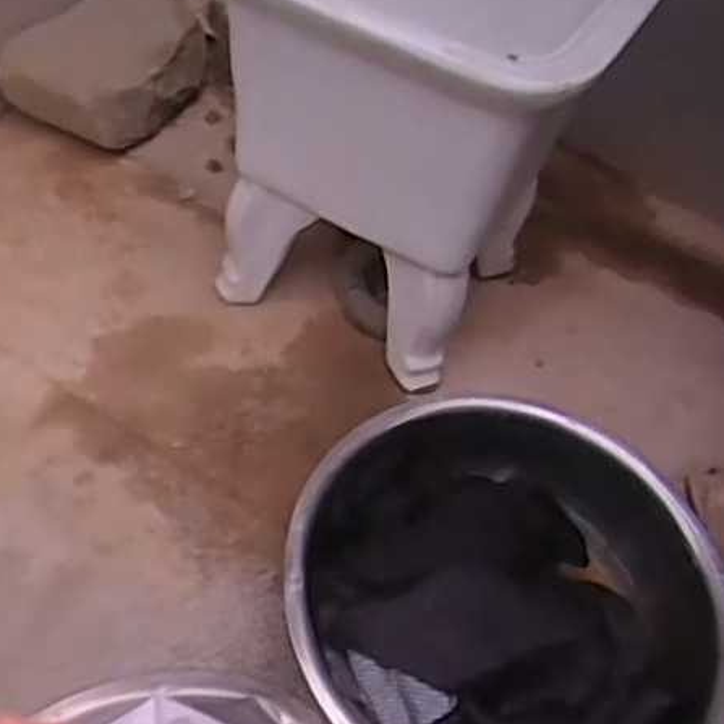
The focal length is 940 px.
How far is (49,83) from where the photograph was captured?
3.402 ft

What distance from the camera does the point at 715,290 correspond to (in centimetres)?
111.6

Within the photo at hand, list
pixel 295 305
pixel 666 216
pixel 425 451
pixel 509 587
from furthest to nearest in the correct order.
1. pixel 666 216
2. pixel 295 305
3. pixel 425 451
4. pixel 509 587

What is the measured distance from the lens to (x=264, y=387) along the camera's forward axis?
3.075 ft

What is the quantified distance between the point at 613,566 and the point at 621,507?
0.053 metres

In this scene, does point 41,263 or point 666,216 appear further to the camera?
point 666,216

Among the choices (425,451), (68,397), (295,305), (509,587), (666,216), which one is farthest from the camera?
(666,216)

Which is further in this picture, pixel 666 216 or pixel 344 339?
pixel 666 216

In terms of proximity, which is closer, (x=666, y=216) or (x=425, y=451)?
(x=425, y=451)

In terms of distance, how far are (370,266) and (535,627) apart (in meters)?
0.426

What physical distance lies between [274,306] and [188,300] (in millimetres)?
90

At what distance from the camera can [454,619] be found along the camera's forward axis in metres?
0.684

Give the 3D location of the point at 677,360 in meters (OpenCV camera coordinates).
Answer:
(0.340, -0.002, 1.037)

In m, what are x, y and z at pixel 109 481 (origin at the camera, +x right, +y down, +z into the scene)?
(-0.232, 0.110, 0.856)

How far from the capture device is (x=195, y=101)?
118.1 centimetres

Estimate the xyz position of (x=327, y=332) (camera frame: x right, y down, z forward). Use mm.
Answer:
(-35, -30, 971)

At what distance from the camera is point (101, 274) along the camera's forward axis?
3.210 feet

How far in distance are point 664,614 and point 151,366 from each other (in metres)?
0.516

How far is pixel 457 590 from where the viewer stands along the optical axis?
69.3 centimetres

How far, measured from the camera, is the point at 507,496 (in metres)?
0.734

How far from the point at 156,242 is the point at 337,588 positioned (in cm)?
46.7

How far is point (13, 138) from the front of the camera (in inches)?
42.77

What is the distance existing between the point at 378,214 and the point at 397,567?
12.09 inches
